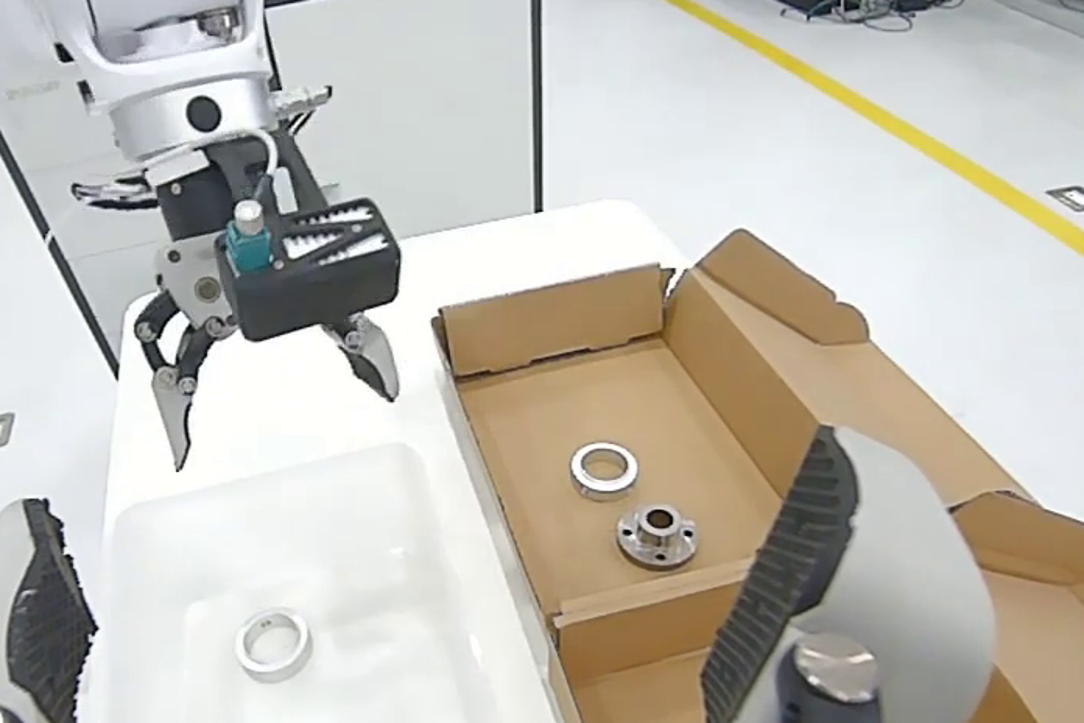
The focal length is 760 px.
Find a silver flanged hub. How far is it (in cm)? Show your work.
Pixel: (658, 538)
Endpoints: (617, 536), (696, 536)
Size in pixels = 696 - 617 = 79 px
Real size ≈ 5.6 cm
Depth = focal length · real size / size in pixels = 760 · 5.6 / 79 = 53.9 cm
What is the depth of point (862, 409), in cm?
63.1
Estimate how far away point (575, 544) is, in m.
0.539
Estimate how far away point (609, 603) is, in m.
0.427
